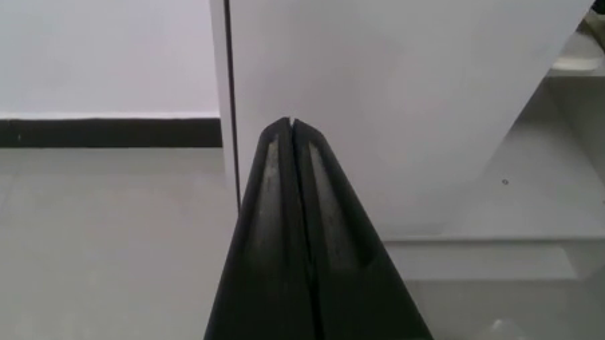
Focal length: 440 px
[request] Depth to the surface at (554, 138), please. Tell me briefly.
[reply] 22.2 inches from the camera.
[request] In this image, is the surface at (327, 51) over 6 inches away from the camera?
[reply] Yep.
[request] which is nearer, the floor seen at (30, 256) or the surface at (410, 51)
Tell me briefly.
[reply] The nearer one is the surface at (410, 51).
[request] Camera distance of the surface at (399, 158)? Tell me briefly.
[reply] It's 14.5 inches away.
